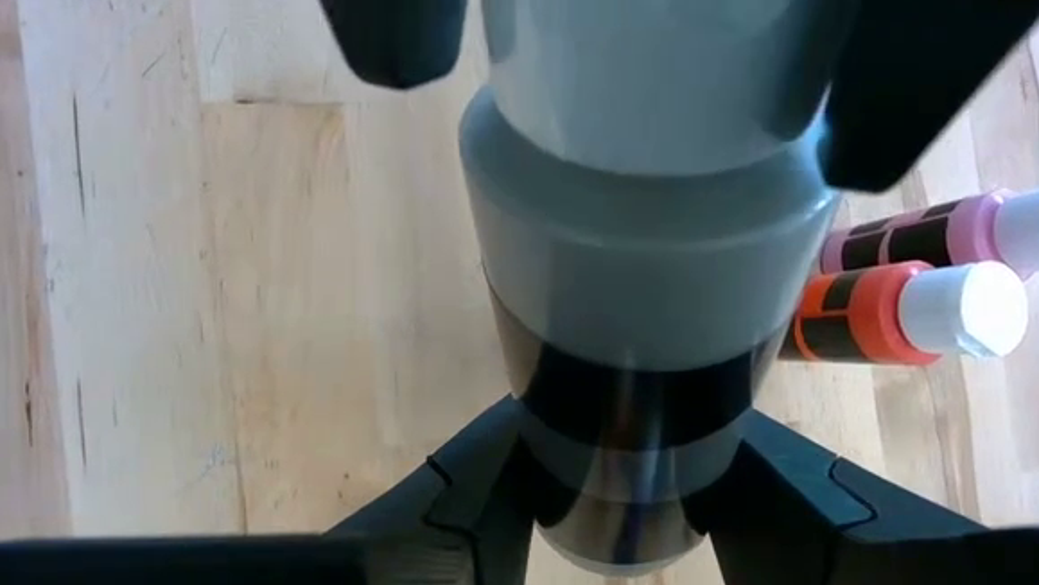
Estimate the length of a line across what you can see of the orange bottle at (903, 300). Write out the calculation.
Physical size ≈ 3.2 cm
Opposite edges: (903, 262), (903, 363)
Size in the image = 363 - 262 = 101 px
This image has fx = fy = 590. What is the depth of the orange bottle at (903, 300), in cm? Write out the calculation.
Depth = focal length · physical size / size in the image = 590 · 3.2 / 101 = 18.7 cm
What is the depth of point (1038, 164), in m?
0.316
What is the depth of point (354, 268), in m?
0.203
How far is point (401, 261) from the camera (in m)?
0.208
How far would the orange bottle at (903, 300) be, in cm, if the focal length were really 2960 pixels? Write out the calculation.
Depth = focal length · physical size / size in the image = 2960 · 3.2 / 101 = 93.8 cm
